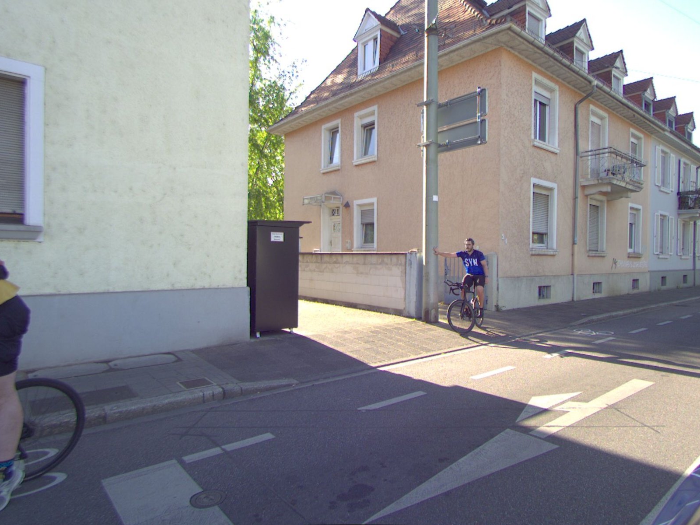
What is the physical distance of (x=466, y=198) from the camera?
42.4 feet

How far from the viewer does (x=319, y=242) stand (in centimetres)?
1886

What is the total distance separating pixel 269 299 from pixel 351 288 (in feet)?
14.3

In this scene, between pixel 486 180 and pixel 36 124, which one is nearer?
pixel 36 124

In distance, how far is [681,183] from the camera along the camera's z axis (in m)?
23.0

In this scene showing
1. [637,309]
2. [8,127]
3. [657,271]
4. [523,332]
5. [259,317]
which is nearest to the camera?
[8,127]

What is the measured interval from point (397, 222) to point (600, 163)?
28.2 feet

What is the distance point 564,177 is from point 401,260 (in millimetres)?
7733

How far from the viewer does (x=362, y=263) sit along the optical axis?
37.1 feet

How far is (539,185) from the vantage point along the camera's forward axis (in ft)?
44.7

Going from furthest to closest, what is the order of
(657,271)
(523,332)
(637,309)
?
(657,271) > (637,309) > (523,332)

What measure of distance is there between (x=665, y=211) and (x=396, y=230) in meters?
15.9

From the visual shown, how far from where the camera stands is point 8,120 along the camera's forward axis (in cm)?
538

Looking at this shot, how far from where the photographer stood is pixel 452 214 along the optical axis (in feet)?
43.9

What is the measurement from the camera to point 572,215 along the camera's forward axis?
585 inches

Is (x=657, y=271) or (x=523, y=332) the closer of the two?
(x=523, y=332)

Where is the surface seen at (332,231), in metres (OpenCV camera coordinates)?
(-0.75, -1.29, 18.66)

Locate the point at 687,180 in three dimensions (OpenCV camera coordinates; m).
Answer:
(19.18, -4.49, 24.39)

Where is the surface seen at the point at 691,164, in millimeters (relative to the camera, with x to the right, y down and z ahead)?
(19623, -5402, 24606)

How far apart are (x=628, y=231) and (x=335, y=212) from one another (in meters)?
12.4

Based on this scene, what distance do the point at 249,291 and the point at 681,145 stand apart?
25.5m

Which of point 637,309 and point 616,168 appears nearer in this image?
point 637,309

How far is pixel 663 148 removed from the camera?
2094 cm
